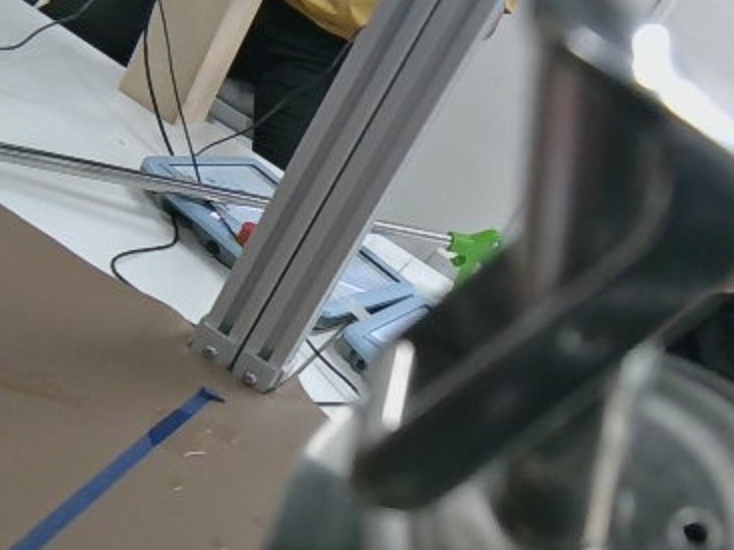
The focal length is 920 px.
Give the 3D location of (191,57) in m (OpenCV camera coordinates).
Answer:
(-0.236, -0.294, 1.278)

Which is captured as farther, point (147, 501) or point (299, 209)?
point (299, 209)

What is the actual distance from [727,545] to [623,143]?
2.66 inches

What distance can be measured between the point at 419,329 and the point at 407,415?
0.060 ft

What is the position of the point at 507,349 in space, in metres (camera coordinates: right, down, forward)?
(0.019, 0.010, 0.127)

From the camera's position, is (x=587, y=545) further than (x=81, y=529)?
No

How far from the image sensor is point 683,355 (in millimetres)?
1590

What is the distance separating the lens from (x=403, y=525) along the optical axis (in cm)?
14.6

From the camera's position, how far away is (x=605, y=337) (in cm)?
12.1

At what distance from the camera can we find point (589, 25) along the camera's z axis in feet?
0.39

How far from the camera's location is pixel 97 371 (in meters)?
0.57

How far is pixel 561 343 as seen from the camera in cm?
12.3

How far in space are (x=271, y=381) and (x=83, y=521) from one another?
0.601ft

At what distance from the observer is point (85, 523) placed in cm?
46.4

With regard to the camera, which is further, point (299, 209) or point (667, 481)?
point (299, 209)

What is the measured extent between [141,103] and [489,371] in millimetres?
1253

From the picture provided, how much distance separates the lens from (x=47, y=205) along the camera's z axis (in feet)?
3.03

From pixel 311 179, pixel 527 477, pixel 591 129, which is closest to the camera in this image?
pixel 591 129

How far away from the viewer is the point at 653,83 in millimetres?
112

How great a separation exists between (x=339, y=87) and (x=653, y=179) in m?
0.45

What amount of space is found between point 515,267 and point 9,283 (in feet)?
1.76

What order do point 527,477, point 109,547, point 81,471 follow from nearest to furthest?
point 527,477
point 109,547
point 81,471

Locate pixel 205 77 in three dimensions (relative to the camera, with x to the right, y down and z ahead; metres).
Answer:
(-0.221, -0.272, 1.299)
